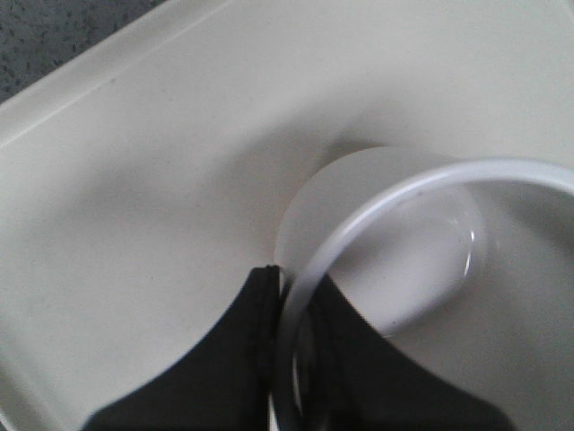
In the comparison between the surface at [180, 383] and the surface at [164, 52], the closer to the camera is the surface at [180, 383].
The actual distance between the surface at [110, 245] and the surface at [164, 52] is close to 0.08 m.
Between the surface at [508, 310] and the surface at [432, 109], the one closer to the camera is the surface at [508, 310].
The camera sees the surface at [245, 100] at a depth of 0.19 m.
